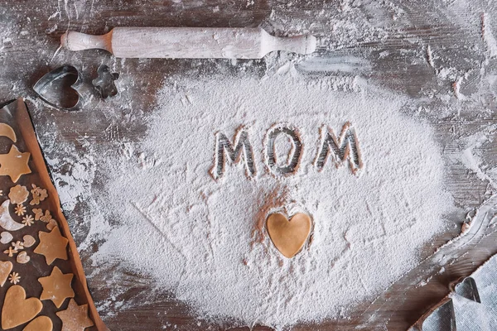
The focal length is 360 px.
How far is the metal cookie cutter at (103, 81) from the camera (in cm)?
82.0
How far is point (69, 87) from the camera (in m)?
0.829
